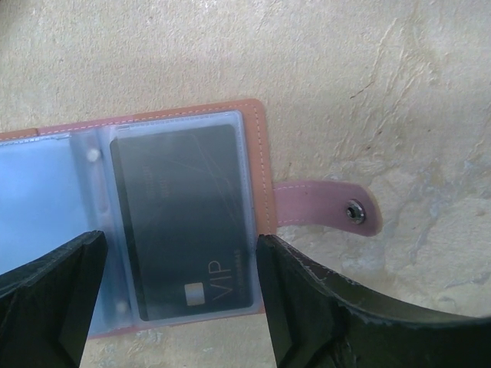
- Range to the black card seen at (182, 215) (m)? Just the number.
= 0.156
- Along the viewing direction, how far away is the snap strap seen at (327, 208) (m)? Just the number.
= 0.164
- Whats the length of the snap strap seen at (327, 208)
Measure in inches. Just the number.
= 2.2
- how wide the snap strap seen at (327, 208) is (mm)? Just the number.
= 22
